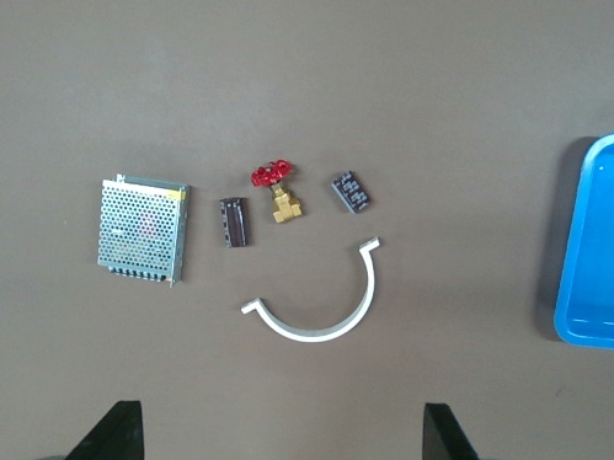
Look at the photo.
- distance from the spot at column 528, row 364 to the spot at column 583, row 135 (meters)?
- The distance is about 0.305 meters.
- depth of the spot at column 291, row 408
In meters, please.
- That's 0.663 meters.
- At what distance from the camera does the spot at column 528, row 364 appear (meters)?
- 0.631 meters or so.
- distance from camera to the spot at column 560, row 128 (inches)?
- I'd say 23.0 inches.
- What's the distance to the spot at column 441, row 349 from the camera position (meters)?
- Close to 0.636 meters.
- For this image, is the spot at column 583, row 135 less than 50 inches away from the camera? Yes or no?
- Yes.
